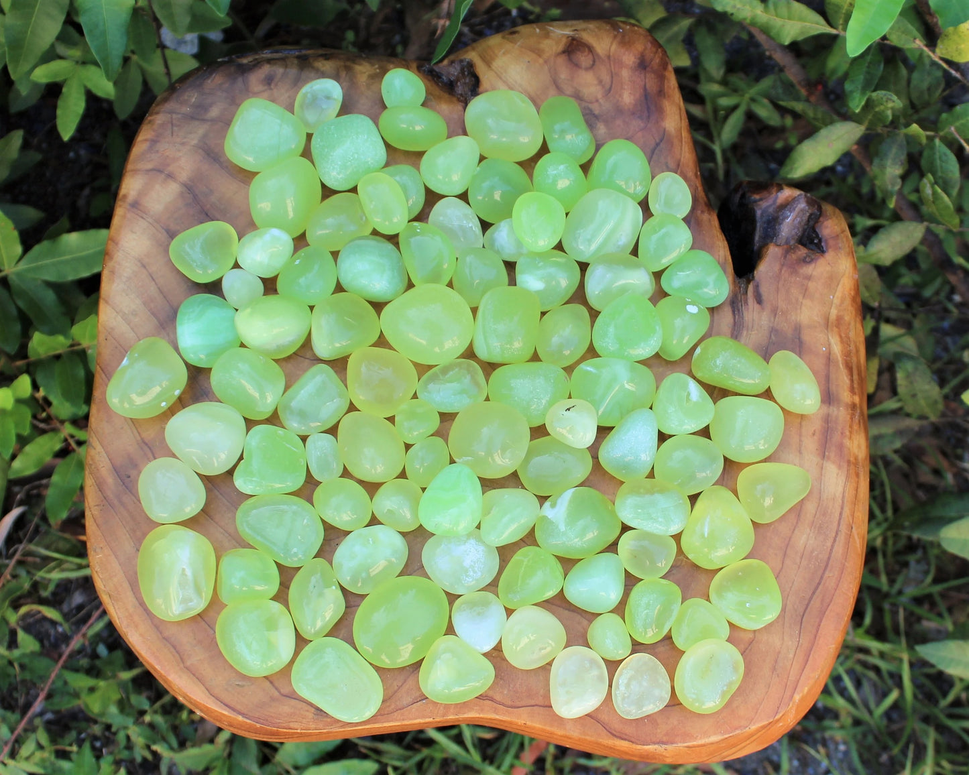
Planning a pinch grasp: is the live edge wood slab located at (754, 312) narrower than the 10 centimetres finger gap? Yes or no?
No.
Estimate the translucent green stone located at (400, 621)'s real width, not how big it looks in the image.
Approx. 3 centimetres.
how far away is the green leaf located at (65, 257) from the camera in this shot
Approx. 37 centimetres.
